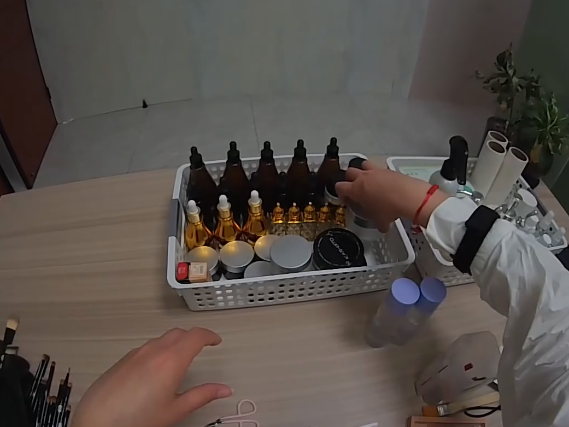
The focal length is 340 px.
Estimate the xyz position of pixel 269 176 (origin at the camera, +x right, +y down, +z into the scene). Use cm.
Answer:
(-2.4, -5.9, 53.7)

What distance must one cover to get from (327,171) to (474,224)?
30.3 centimetres

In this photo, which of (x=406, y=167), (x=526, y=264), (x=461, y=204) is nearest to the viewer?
(x=526, y=264)

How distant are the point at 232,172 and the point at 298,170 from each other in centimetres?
10.8

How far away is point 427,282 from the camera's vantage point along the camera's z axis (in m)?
0.357

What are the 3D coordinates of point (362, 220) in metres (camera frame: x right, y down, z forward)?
(0.111, 0.009, 0.471)

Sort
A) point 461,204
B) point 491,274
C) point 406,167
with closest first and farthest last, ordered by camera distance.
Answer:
point 491,274 → point 461,204 → point 406,167

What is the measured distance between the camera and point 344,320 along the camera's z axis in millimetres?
459

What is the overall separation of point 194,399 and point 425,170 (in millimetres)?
546

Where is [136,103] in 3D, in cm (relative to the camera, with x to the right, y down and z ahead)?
(-116.7, -89.4, 240.4)

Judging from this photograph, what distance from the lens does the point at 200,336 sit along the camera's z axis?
252 millimetres

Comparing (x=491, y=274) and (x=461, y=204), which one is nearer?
(x=491, y=274)

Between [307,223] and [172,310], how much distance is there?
24.7 centimetres

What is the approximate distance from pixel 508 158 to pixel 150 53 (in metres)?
2.557

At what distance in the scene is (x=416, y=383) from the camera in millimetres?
387

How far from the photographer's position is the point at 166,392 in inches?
7.70

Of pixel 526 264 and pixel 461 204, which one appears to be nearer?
pixel 526 264

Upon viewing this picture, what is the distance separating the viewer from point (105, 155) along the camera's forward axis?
1893 millimetres

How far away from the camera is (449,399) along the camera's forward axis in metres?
0.353

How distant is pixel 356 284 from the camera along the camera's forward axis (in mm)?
466

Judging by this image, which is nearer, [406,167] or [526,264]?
[526,264]

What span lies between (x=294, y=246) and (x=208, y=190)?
0.193 metres

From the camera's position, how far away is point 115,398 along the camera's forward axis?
173mm
